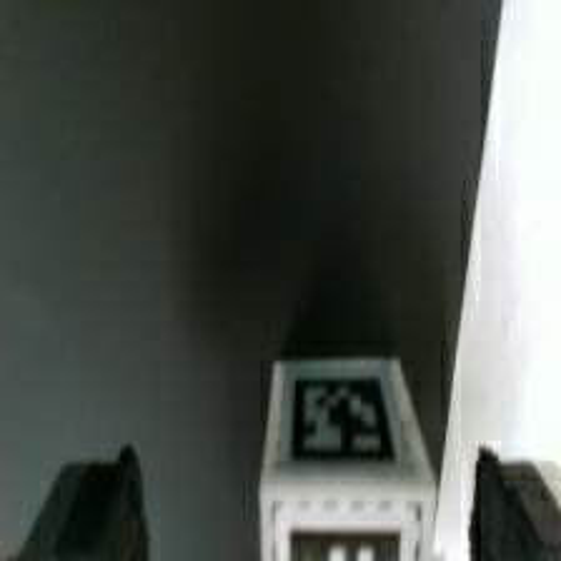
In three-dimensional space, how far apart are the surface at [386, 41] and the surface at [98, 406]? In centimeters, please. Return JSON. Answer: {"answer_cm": 8.9}
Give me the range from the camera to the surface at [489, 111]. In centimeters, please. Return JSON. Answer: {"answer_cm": 8.9}
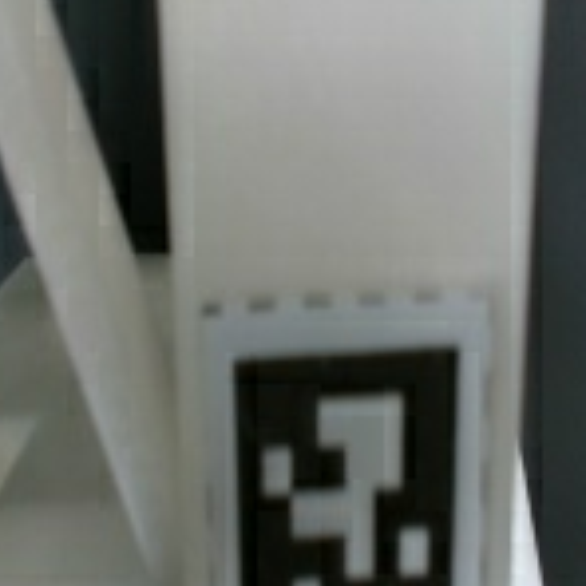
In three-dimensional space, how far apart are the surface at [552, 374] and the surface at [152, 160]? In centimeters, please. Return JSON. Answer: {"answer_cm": 12.7}
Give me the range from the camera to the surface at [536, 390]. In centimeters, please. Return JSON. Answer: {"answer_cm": 19.5}
